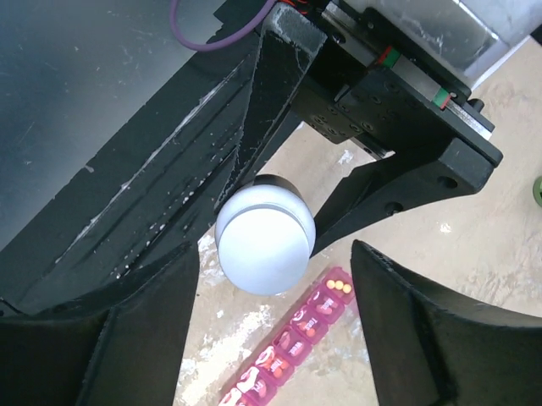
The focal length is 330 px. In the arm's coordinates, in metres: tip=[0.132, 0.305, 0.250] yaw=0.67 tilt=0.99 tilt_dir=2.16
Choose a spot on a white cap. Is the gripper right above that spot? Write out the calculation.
White cap: at (266, 230)
Where the gripper would land: (274, 248)
Gap right in the picture ≈ -0.004 m
Gap up in the picture ≈ 0.007 m
Picture right, in the arm's axes = (cos(yaw), sin(yaw)) = (cos(0.67), sin(0.67)) = (0.784, 0.621)
Picture up, in the arm's axes = (-sin(yaw), cos(yaw)) = (-0.621, 0.784)
Move = gap right × picture right + gap up × picture up = -0.004 × (0.784, 0.621) + 0.007 × (-0.621, 0.784) = (-0.007, 0.003) m
Goal = tip + move = (0.132, 0.305) + (-0.007, 0.003) = (0.125, 0.308) m
Length of the move = √((-0.007)² + 0.003²) = 0.008 m
Lined up (within 0.02 m)? 0.008 < 0.02, so yes
